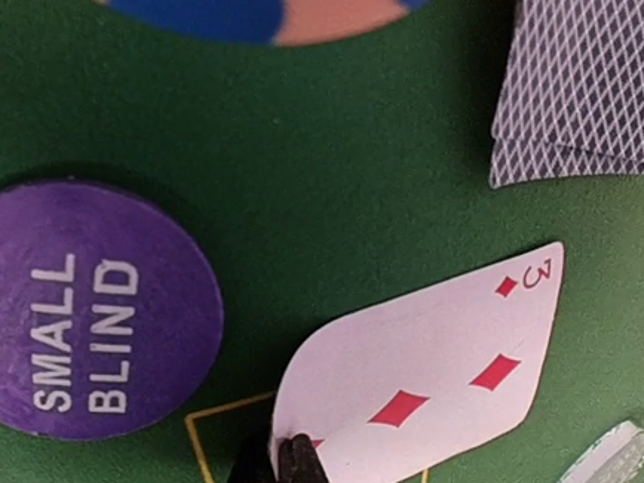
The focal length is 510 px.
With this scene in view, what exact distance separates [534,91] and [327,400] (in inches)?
2.53

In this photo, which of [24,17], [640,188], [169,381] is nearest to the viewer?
[24,17]

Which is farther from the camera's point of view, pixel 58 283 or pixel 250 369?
pixel 250 369

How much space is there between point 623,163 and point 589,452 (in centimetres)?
13.5

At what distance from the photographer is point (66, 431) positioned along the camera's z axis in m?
0.075

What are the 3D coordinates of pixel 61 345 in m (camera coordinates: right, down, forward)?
(-0.038, 0.016, 0.067)

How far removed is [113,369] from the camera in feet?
0.238

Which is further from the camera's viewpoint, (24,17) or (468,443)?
(468,443)

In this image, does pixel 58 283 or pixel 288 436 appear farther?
pixel 288 436

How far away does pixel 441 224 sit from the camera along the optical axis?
9.0 cm

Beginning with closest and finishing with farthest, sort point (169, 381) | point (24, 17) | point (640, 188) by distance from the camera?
point (24, 17), point (169, 381), point (640, 188)

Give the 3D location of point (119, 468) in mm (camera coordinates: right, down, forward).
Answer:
(-38, 45, 87)

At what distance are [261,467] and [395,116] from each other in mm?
63

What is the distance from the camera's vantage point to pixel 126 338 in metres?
0.071

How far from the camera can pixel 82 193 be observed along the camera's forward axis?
0.060 meters

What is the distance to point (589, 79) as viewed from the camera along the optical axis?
0.082 m

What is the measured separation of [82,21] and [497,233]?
3.25 inches

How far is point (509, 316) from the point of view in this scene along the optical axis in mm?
102

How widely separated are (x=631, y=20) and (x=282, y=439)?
106 mm

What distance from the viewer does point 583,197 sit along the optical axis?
0.105 meters

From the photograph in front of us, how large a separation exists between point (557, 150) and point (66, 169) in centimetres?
8.5

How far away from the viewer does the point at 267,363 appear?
0.088m

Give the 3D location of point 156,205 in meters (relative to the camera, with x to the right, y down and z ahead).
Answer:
(-0.023, -0.005, 0.068)
